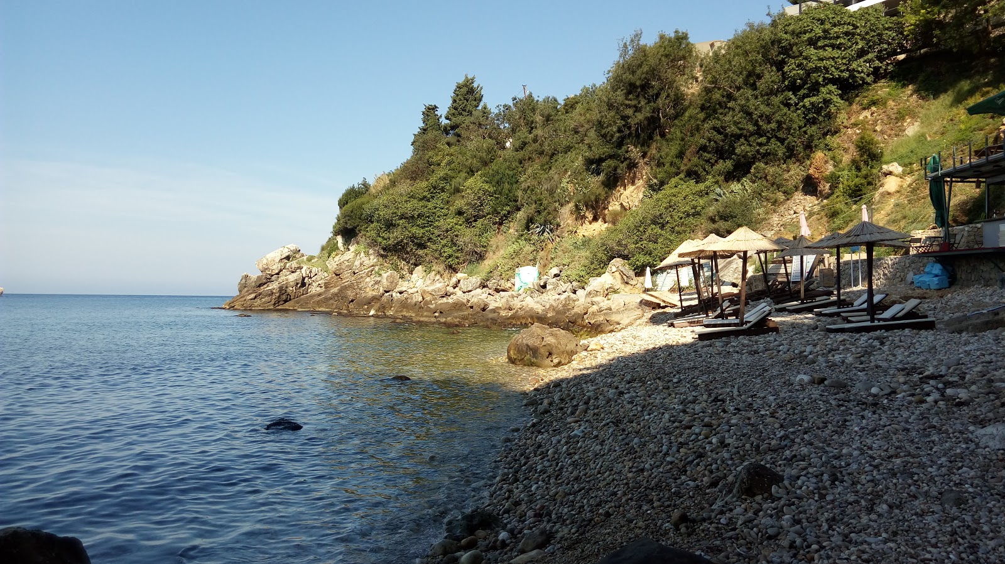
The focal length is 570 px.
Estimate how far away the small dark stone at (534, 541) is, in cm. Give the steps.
Opposite edges: (518, 551), (549, 533)
Actual size ≈ 34.9 cm
Size in the image = √((549 - 518)² + (551 - 533)²) = 36 px
Distance from the camera = focal length · actual size / size in the image = 570 · 34.9 / 36 = 552.6 cm
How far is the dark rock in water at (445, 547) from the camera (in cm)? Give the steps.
Opposite edges: (429, 551), (458, 549)
Actual size ≈ 31.3 cm
Size in the image = √((458 - 429)² + (551 - 549)²) = 29 px
Distance from the camera = focal length · actual size / size in the image = 570 · 31.3 / 29 = 615.2 cm
